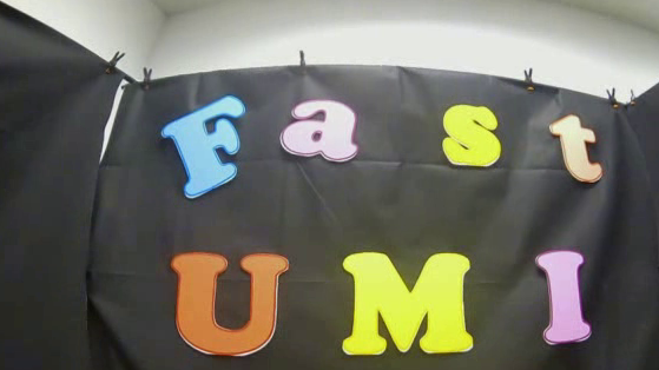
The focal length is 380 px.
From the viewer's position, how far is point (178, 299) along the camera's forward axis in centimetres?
91.6

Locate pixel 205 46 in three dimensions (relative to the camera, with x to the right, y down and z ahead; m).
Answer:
(-0.635, -0.871, 1.812)

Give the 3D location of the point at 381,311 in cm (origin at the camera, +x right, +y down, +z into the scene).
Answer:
(13.4, 36.5, 90.6)

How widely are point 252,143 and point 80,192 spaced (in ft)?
1.838

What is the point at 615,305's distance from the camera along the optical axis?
0.858 m

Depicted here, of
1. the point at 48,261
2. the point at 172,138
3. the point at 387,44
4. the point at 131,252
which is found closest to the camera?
the point at 48,261

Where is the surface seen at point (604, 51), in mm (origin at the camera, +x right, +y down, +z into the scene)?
(1332, -902, 1434)

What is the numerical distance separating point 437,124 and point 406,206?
353 millimetres

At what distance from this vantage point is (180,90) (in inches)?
50.31

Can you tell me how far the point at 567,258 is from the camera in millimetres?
936

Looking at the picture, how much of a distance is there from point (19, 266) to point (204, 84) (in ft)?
2.978

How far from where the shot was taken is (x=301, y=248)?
39.09 inches

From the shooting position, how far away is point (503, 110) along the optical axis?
1.200 meters

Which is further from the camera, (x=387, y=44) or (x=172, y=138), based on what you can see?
(x=387, y=44)

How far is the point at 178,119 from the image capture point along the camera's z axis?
1.210 meters

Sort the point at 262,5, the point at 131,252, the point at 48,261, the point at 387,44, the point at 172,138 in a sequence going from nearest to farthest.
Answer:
the point at 48,261 → the point at 131,252 → the point at 172,138 → the point at 387,44 → the point at 262,5

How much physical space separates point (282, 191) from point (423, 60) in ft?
2.804

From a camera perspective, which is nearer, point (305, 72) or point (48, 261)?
point (48, 261)

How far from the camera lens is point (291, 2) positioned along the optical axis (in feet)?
6.372

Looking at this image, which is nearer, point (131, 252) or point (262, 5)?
point (131, 252)

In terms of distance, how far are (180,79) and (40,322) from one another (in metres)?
1.033

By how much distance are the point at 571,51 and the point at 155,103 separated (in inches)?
69.84

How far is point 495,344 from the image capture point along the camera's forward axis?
840 mm
